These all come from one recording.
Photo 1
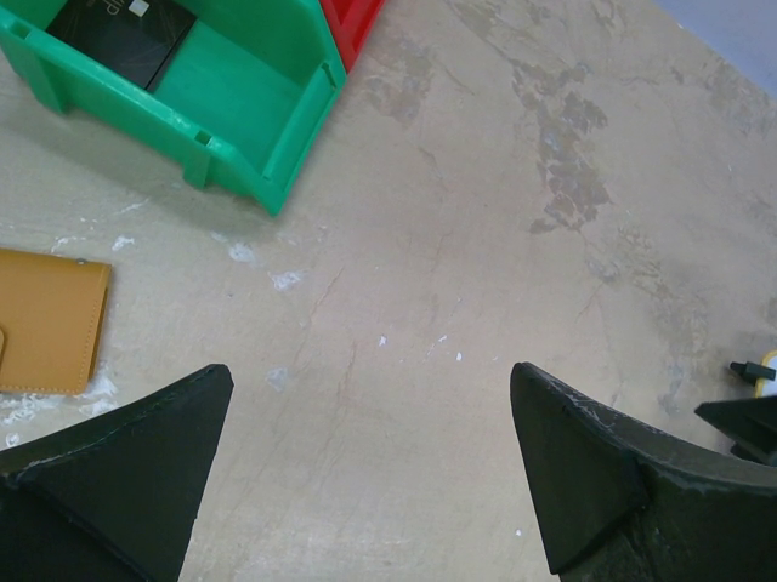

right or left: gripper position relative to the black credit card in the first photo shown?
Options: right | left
right
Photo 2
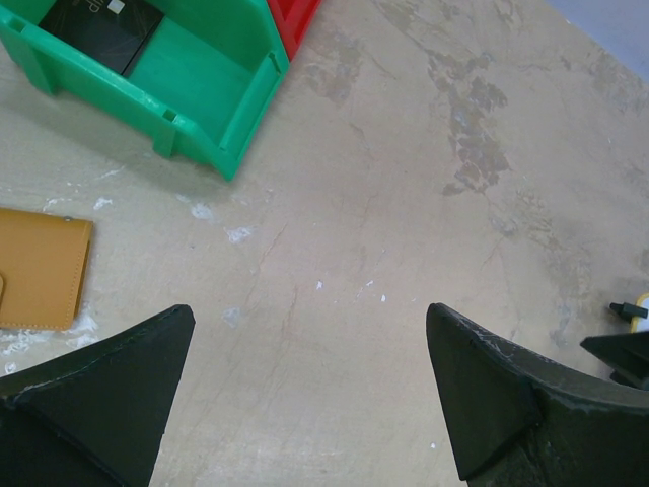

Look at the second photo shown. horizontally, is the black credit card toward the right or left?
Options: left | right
left
